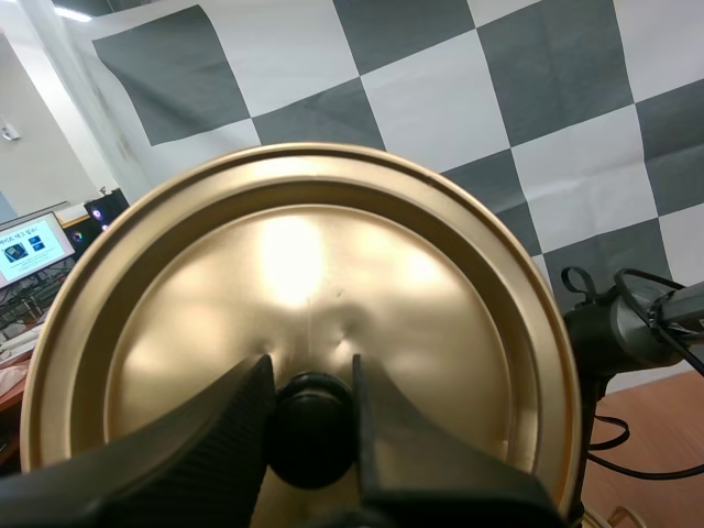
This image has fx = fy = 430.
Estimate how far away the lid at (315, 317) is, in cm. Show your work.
True size ≈ 17.3 cm
Edges: (59, 297), (565, 337)
Size in the image = √((565 - 59)² + (337 - 297)²) = 508 px
Depth = focal length · true size / size in the image = 430 · 17.3 / 508 = 14.6 cm
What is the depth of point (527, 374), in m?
0.151
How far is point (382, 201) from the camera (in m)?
0.155
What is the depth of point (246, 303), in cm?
15.2
